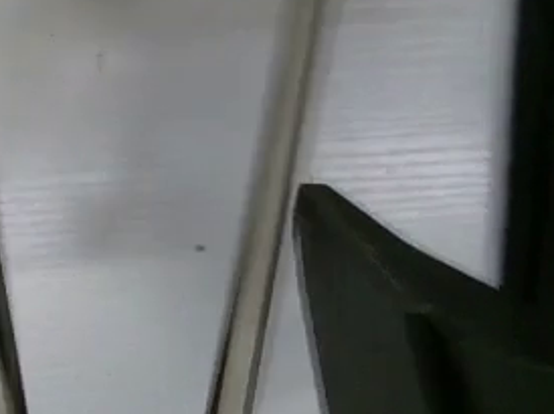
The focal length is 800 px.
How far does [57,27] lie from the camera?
7.92 inches

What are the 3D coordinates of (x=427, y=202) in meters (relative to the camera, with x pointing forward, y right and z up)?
(0.247, 0.044, 0.002)

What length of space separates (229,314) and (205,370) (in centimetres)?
2.1

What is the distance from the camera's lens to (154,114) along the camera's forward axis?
21.7 centimetres

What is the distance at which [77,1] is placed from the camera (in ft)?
0.655

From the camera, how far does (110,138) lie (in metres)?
0.217

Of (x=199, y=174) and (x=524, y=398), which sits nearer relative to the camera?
(x=524, y=398)

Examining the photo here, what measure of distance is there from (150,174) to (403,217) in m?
0.077

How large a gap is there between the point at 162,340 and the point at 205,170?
0.185 ft

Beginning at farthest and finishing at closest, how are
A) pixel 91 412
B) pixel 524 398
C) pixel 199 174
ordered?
pixel 91 412
pixel 199 174
pixel 524 398

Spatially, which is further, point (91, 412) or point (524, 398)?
point (91, 412)

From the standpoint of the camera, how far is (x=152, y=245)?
0.765 ft

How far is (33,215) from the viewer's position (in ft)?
0.725

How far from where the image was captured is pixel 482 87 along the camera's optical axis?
0.235m

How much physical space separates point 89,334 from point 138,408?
3.1 centimetres

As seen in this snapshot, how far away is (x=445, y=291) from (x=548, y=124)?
159 millimetres

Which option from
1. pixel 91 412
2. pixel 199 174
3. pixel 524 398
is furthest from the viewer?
pixel 91 412

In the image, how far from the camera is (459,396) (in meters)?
0.073

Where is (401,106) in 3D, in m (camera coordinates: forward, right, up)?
(0.232, 0.035, 0.029)

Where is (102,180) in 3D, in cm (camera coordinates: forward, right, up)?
(22.1, -5.0, 0.7)

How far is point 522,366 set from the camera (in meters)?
0.066

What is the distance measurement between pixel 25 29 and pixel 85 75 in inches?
0.81
